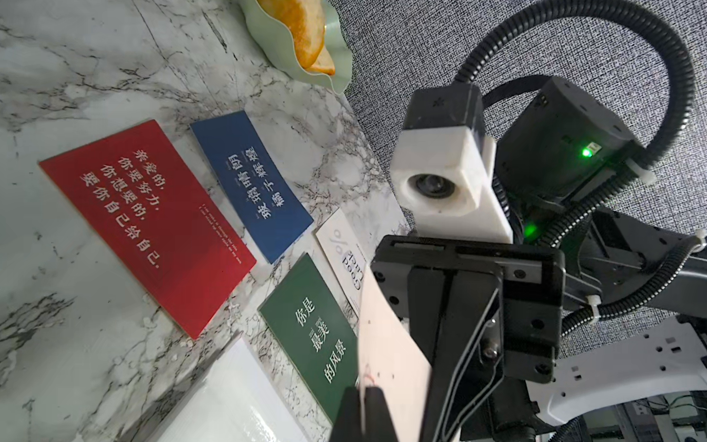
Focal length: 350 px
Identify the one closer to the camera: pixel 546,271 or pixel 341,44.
pixel 546,271
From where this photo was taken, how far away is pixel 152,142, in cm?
27.5
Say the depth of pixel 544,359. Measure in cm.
17.4
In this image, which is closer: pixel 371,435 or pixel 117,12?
pixel 371,435
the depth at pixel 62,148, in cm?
22.0
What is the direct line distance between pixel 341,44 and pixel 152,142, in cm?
36.3
